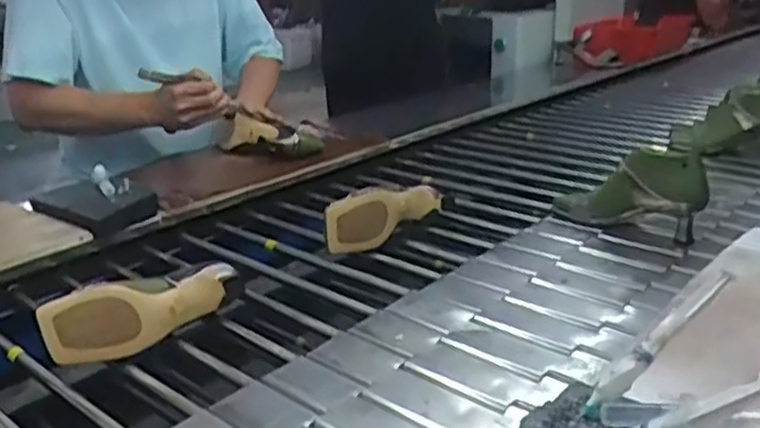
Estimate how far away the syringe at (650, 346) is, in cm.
53.7
